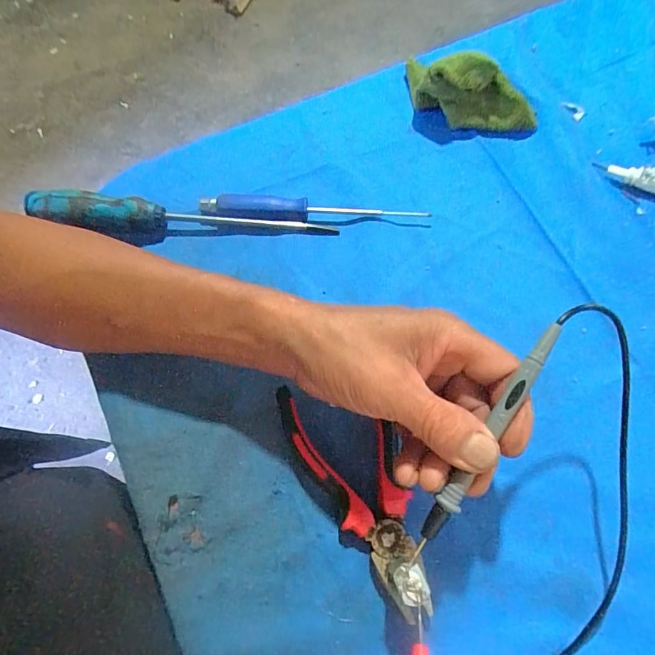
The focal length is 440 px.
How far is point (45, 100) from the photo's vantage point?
1.331m

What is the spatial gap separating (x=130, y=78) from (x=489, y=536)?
163.3cm

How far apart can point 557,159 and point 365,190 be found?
0.578 ft

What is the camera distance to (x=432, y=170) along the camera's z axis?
0.393 meters

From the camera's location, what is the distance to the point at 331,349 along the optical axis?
0.233 m

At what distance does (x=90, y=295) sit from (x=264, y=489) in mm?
170

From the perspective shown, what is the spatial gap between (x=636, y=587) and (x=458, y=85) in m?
0.397

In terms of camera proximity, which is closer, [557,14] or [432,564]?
[432,564]

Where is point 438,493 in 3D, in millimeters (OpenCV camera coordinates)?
(59, 88, 231)

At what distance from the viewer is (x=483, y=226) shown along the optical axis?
1.220 feet

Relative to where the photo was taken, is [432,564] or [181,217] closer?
[432,564]

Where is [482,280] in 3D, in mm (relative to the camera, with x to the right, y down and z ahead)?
(126, -38, 358)

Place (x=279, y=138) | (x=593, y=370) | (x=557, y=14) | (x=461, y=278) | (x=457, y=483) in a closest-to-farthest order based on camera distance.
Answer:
(x=457, y=483)
(x=593, y=370)
(x=461, y=278)
(x=279, y=138)
(x=557, y=14)

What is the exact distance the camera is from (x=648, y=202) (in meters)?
0.379

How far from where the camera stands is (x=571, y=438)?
305mm

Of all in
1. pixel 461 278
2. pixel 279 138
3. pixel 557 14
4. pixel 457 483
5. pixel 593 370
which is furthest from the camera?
pixel 557 14

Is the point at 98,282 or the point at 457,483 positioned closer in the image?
the point at 457,483

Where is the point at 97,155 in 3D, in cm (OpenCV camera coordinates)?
(-67.8, -50.5, 127.2)

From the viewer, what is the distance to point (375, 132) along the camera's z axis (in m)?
0.411

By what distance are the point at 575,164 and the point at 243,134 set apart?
0.305 m

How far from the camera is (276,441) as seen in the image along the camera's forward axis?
0.992 feet

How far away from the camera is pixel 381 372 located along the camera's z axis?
222 mm

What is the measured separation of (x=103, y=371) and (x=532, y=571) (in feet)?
1.045
